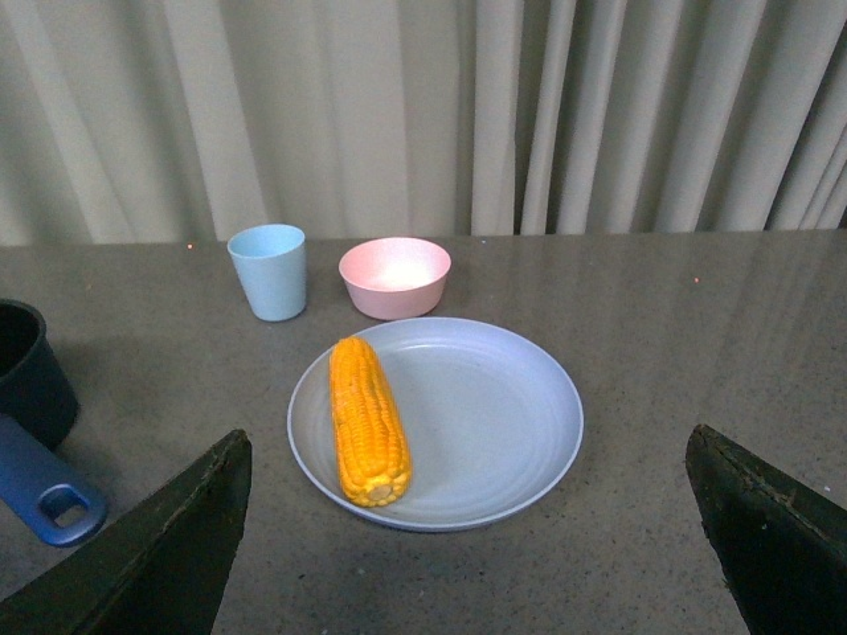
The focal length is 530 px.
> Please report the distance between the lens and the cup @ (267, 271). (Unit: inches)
19.8 inches
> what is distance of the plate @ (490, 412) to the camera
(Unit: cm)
42.3 centimeters
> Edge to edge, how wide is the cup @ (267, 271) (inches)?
2.6 inches
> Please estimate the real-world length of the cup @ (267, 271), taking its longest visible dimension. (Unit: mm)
103 millimeters
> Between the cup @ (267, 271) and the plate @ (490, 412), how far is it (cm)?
24.9 centimeters
